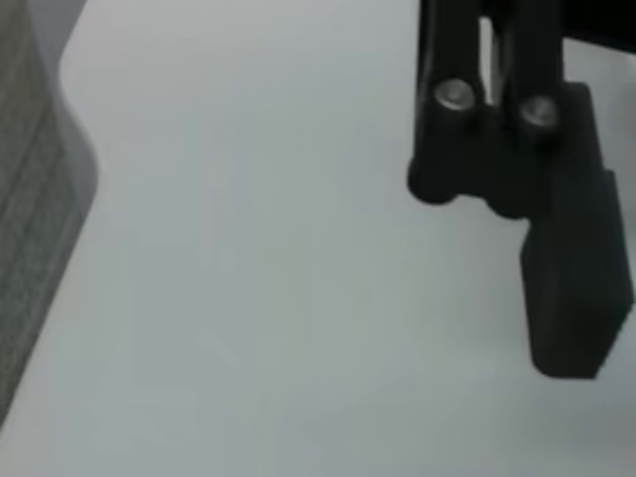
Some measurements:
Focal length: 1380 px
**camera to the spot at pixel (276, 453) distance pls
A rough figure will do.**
27cm, roughly.

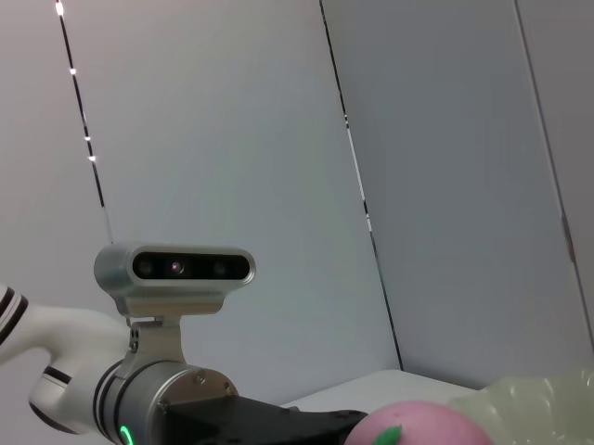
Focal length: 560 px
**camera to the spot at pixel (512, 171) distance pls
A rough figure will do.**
62cm, roughly.

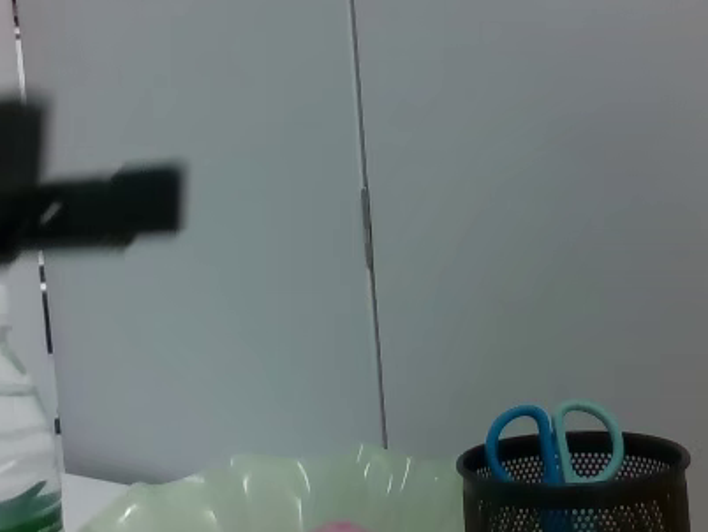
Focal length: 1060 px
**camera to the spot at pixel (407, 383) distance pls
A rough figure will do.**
63cm, roughly.

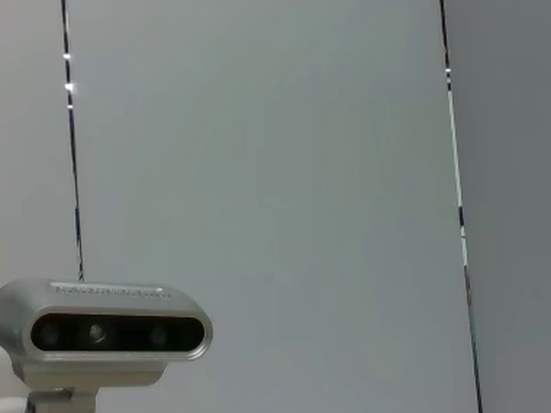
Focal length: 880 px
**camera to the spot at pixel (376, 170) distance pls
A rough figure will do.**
94cm, roughly.

